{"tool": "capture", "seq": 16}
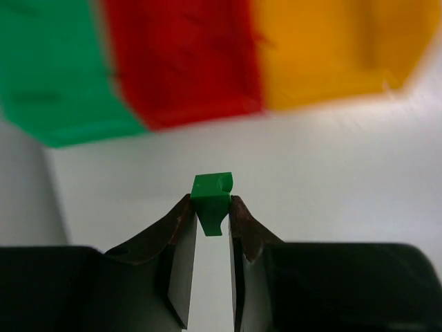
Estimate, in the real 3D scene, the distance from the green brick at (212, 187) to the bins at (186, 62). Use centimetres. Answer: 19.5 centimeters
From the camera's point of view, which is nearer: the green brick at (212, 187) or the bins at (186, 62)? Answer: The green brick
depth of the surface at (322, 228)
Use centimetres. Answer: 30.9 centimeters
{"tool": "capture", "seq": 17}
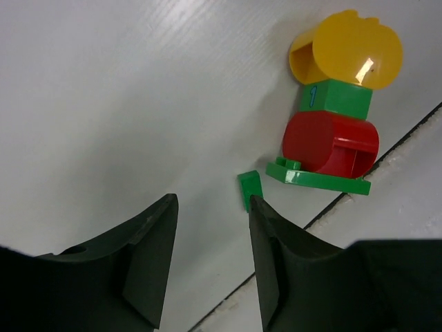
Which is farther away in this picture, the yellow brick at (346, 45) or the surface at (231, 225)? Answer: The surface at (231, 225)
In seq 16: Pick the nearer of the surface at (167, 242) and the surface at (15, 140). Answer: The surface at (167, 242)
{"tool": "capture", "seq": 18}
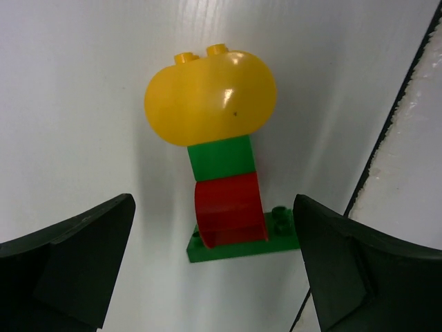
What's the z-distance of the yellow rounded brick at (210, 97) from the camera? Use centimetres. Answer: 12.4 centimeters
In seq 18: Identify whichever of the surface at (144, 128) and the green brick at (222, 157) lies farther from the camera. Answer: The surface at (144, 128)
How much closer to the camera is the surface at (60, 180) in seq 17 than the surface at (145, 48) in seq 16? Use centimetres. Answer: 4.3 centimeters
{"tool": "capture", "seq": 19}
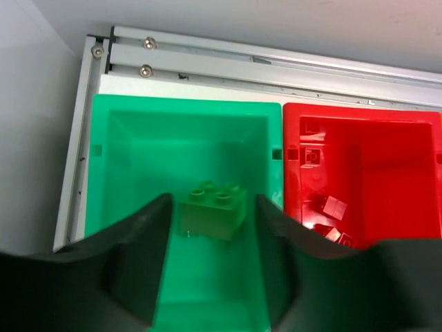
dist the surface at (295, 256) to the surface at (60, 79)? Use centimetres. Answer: 32.1 centimeters
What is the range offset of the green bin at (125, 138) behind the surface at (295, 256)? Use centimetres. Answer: 14.0 centimeters
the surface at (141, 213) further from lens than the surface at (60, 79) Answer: No
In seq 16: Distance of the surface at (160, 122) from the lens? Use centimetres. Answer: 26.1 centimeters
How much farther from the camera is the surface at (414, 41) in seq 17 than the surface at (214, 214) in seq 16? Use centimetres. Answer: 6.4 centimeters
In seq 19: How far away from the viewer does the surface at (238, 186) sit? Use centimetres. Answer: 24.5 centimeters
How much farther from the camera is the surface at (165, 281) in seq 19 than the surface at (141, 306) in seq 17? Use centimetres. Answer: 14.3 centimeters
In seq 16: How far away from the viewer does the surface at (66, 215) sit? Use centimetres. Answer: 37.0 centimeters
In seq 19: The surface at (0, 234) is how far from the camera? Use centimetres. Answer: 22.5 centimeters
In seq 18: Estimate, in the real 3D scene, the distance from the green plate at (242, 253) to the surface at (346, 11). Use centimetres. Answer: 13.6 centimeters
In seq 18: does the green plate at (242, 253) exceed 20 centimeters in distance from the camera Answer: No
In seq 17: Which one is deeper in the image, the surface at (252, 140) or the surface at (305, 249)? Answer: The surface at (252, 140)
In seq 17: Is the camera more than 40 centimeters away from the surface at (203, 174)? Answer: No
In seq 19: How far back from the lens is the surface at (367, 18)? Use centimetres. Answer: 25.4 centimeters
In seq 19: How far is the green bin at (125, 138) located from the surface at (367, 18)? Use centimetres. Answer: 24.8 centimeters
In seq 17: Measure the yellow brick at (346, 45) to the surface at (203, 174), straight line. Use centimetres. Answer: 12.7 centimeters
